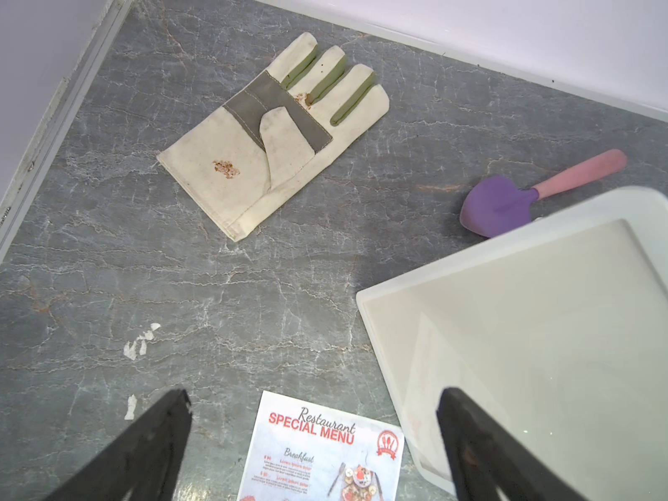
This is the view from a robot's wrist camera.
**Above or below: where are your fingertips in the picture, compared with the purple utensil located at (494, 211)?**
below

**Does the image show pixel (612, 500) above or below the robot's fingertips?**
below

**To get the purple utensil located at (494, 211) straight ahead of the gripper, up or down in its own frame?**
down

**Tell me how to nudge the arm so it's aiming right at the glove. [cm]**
3.1 to the left, 5.2 up

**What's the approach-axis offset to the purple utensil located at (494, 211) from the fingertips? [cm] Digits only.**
24.4

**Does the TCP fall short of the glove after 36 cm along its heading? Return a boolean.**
false

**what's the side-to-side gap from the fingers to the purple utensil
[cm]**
21.6 to the right

